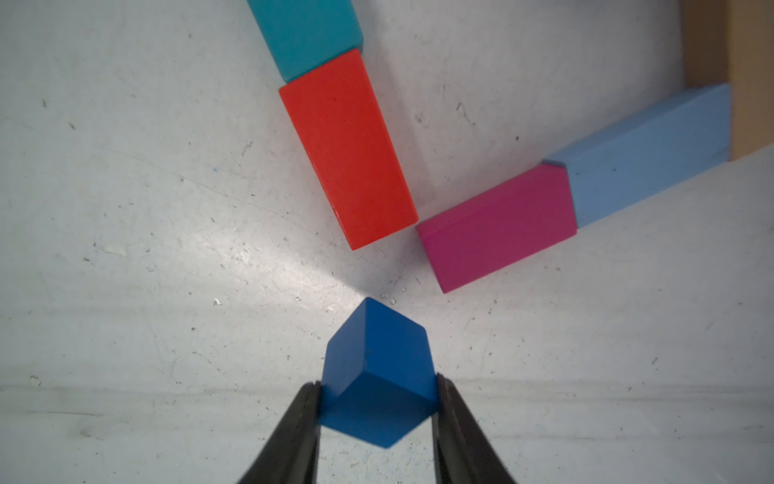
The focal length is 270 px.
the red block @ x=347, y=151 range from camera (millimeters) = 98
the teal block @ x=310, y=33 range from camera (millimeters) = 87
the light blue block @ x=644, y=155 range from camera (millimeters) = 105
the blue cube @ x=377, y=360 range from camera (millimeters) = 81
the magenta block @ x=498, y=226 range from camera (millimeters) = 110
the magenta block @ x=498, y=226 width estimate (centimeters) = 3
